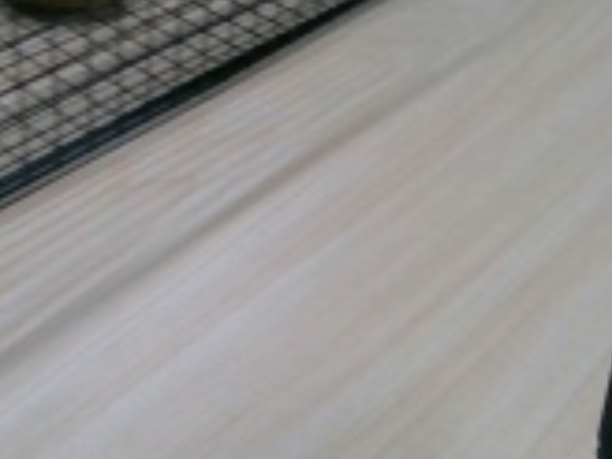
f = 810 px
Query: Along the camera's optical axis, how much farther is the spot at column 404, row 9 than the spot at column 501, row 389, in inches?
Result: 5.9 inches.
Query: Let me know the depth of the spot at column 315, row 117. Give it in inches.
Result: 12.2 inches.
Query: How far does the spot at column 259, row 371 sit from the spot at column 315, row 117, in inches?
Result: 4.8 inches.
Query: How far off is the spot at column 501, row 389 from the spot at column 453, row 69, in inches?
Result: 6.4 inches.
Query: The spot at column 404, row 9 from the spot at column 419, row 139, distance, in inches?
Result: 3.8 inches.
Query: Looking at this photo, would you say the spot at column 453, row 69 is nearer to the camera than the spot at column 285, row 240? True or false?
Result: False.
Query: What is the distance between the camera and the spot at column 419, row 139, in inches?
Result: 12.3 inches.
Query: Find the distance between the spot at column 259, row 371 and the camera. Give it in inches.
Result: 8.7 inches.
